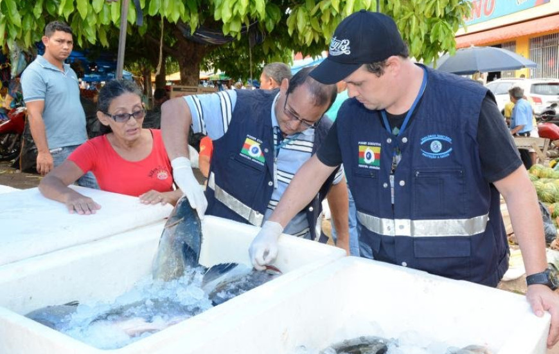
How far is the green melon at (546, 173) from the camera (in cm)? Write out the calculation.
Opposite edges: (539, 172), (557, 173)
True size: about 22.3 cm
Apparent size = sqrt((557 - 539)^2 + (173 - 172)^2) = 18 px
Focal length: about 510 px
Depth = focal length * true size / apparent size = 510 * 22.3 / 18 = 631.8 cm
